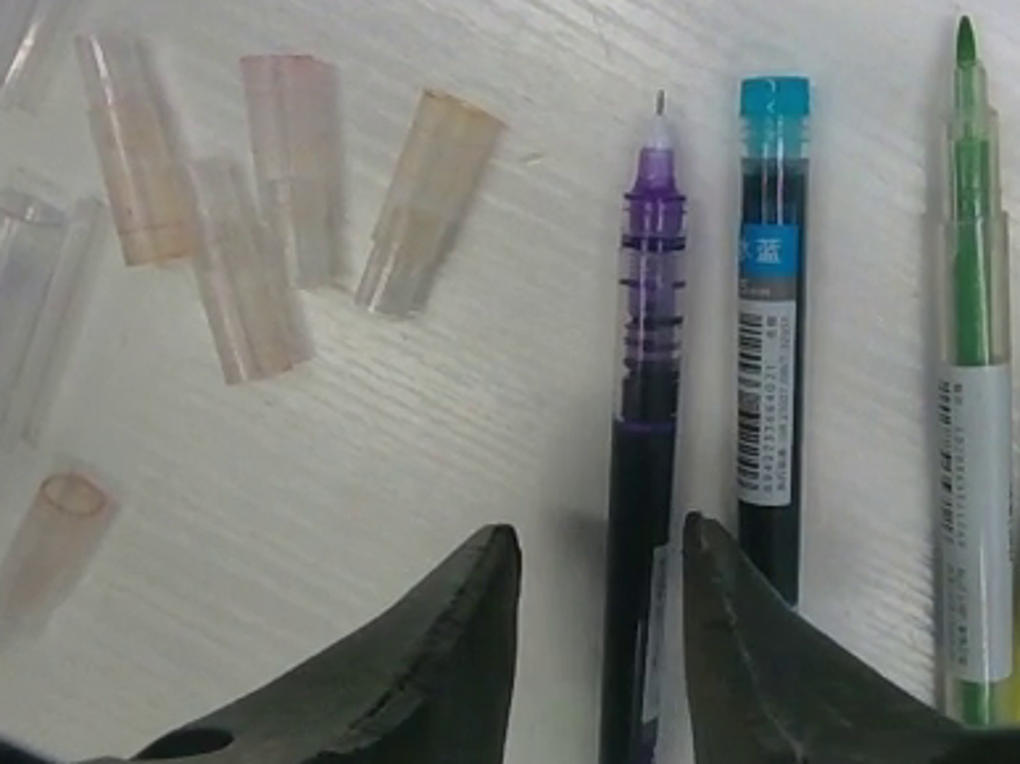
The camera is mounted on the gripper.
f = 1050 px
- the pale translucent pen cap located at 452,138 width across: 1 cm
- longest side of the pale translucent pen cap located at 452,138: 3 cm
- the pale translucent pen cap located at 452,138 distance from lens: 15 cm
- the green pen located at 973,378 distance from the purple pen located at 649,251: 5 cm
